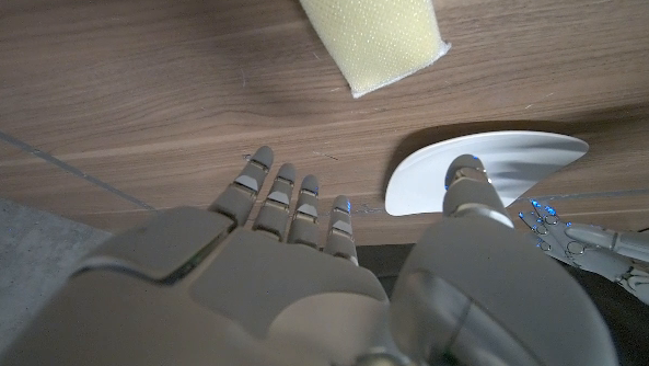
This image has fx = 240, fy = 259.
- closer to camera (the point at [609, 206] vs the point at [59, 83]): The point at [59, 83].
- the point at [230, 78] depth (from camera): 22.0 cm.
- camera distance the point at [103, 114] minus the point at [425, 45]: 8.3 cm.
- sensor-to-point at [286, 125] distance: 27.3 cm.
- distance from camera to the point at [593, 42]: 19.1 cm.
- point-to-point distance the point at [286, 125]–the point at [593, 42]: 27.0 cm.
